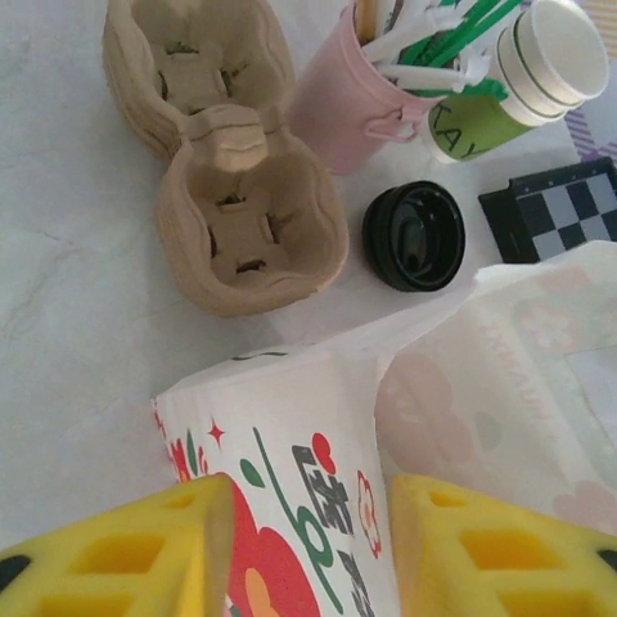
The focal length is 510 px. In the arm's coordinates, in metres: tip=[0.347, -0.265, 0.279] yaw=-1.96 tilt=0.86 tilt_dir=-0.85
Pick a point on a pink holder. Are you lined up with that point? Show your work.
Pink holder: pixel (346, 112)
Spot straight below the gripper: (115, 474)
Offset right in the image ~ 0.123 m
Offset up in the image ~ 0.249 m
Image right, in the arm's axes = (cos(yaw), sin(yaw)) = (cos(-1.96), sin(-1.96)) = (-0.379, -0.925)
Image up, in the arm's axes = (-sin(yaw), cos(yaw)) = (0.925, -0.379)
Move = offset right * image right + offset up * image up = 0.123 * (-0.379, -0.925) + 0.249 * (0.925, -0.379) = (0.184, -0.208) m
Goal = tip + move = (0.347, -0.265) + (0.184, -0.208) = (0.531, -0.473) m
Distance to move = sqrt(0.184**2 + (-0.208)**2) = 0.278 m
Lined up (within 0.02 m)? 0.278 >= 0.02, so no
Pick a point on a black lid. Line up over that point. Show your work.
Black lid: pixel (411, 225)
Spot straight below the gripper: (115, 474)
Offset right in the image ~ 0.210 m
Offset up in the image ~ 0.196 m
Image right, in the arm's axes = (cos(yaw), sin(yaw)) = (cos(-1.96), sin(-1.96)) = (-0.379, -0.925)
Image up, in the arm's axes = (-sin(yaw), cos(yaw)) = (0.925, -0.379)
Move = offset right * image right + offset up * image up = 0.210 * (-0.379, -0.925) + 0.196 * (0.925, -0.379) = (0.102, -0.269) m
Goal = tip + move = (0.347, -0.265) + (0.102, -0.269) = (0.449, -0.534) m
Distance to move = sqrt(0.102**2 + (-0.269)**2) = 0.288 m
Lined up to begin with (within 0.02 m)? 0.288 >= 0.02, so no
